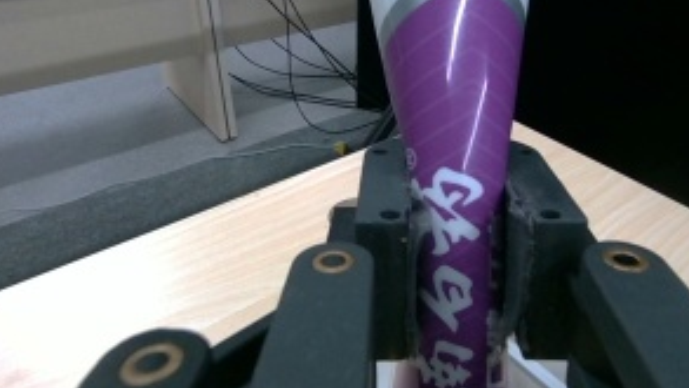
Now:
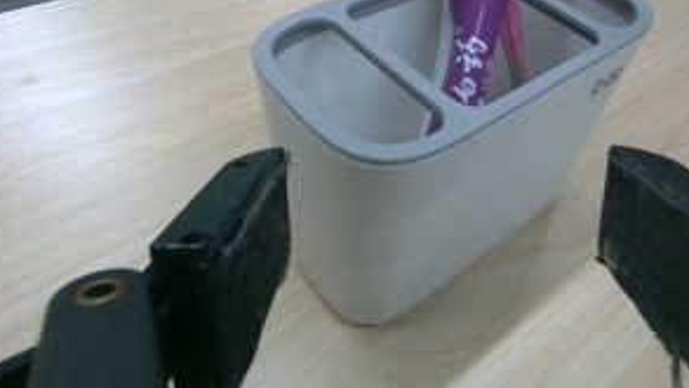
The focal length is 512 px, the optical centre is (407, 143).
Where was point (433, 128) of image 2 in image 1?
out of view
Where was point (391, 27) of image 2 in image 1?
hidden
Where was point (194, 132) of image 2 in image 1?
out of view
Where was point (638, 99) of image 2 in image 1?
hidden
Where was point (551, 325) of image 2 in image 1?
out of view
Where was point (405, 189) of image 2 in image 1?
out of view
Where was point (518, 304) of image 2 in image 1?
out of view
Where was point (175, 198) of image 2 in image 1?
out of view
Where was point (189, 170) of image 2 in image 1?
out of view
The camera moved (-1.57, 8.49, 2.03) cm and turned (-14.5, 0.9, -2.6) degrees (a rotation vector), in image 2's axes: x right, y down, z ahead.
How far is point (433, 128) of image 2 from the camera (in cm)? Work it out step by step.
Same point in image 1: out of view, so can't triangulate
Depth: about 15.4 cm
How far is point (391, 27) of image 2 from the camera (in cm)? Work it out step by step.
Same point in image 1: hidden, so can't triangulate
Depth: about 20.4 cm
